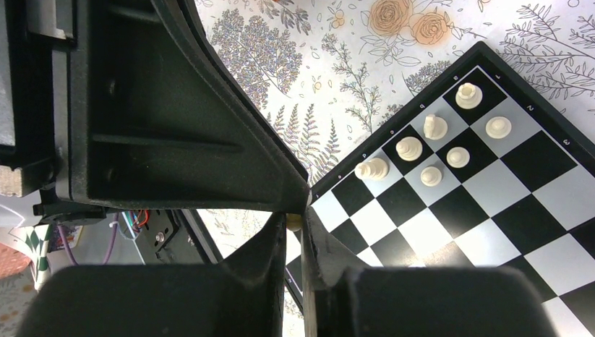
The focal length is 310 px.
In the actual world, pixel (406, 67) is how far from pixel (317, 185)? ~13.6 centimetres
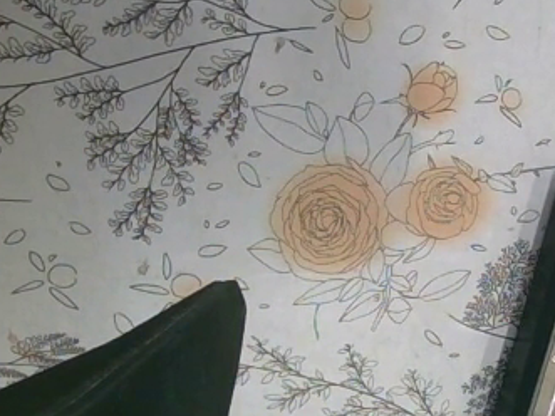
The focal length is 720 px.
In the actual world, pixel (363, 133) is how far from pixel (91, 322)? ~10.6 centimetres
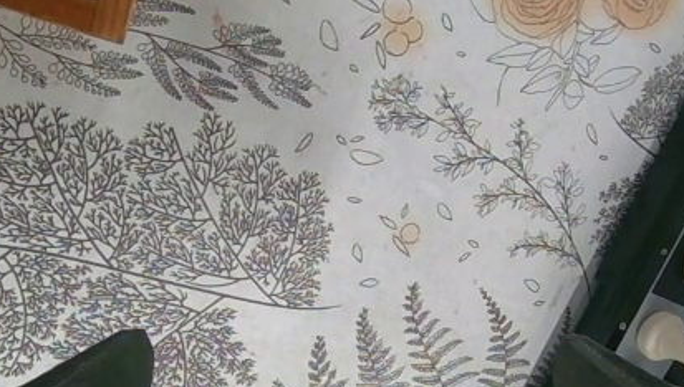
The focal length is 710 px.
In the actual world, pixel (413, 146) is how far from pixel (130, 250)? ~9.3 centimetres
